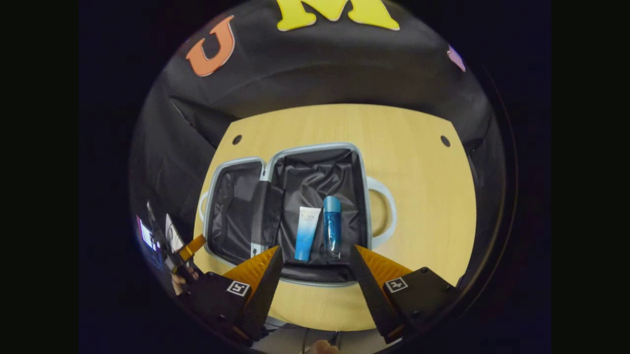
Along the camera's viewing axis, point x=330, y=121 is 49.7 cm out.
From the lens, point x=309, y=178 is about 38.4 cm away.
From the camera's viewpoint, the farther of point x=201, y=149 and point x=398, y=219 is point x=201, y=149.
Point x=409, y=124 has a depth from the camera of 42.6 cm.
